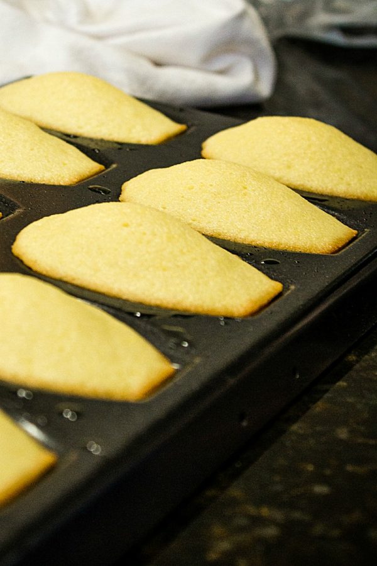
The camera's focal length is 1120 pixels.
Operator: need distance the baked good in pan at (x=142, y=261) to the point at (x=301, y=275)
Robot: 43 millimeters
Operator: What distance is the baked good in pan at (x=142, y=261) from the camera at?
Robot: 286 millimeters
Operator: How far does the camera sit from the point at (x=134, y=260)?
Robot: 286 millimeters
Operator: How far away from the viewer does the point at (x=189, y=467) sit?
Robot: 249 millimeters
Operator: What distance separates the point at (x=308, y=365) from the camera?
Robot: 283 millimeters
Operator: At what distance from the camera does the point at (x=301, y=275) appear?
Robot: 297 millimeters
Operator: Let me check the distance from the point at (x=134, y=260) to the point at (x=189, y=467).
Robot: 61 millimeters
